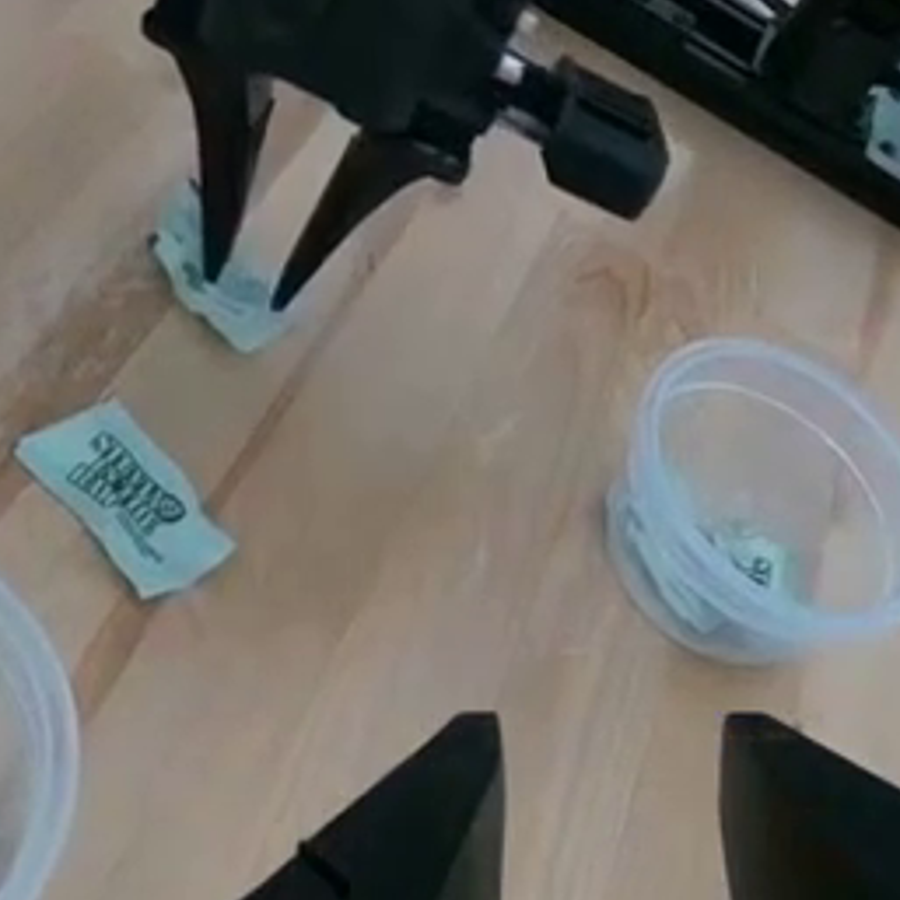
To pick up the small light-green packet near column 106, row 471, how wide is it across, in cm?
2.9

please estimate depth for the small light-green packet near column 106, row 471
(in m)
0.309

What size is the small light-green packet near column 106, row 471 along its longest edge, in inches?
2.3

